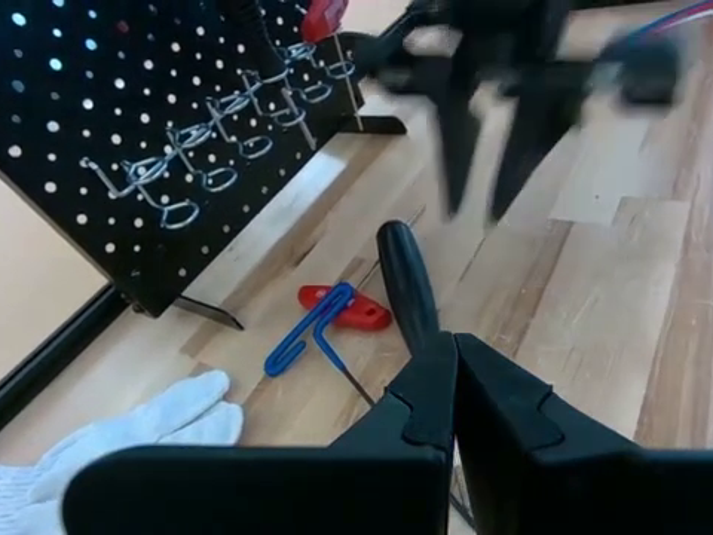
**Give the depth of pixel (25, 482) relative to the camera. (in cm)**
31

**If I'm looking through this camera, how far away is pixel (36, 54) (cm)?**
30

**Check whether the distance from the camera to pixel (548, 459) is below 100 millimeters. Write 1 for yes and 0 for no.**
1

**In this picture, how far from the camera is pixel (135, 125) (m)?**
0.35

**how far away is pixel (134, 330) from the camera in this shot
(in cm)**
42

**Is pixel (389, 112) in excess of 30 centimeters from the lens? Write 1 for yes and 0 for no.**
1

